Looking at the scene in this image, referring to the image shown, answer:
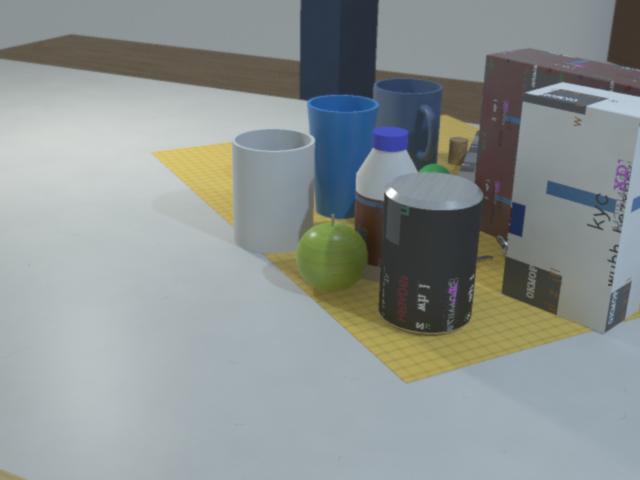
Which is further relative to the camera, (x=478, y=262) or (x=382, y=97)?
(x=382, y=97)

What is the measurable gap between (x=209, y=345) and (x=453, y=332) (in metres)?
0.19

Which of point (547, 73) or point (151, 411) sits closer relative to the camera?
point (151, 411)

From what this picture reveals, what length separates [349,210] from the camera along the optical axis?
0.88 m

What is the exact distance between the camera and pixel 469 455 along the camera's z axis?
52.7 cm

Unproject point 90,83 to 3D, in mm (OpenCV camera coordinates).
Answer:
(-379, -258, 1422)

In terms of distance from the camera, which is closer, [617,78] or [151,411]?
[151,411]

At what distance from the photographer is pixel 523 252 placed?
701 millimetres

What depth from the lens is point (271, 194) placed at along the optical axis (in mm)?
776

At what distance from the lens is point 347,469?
512 mm

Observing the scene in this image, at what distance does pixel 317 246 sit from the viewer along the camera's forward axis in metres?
0.70

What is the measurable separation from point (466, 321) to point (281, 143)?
27.3cm

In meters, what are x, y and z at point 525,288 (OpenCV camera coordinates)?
(0.169, 0.040, 0.710)

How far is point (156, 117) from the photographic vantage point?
1234 millimetres

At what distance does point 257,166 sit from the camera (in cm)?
76.8

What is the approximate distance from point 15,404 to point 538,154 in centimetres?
42.1
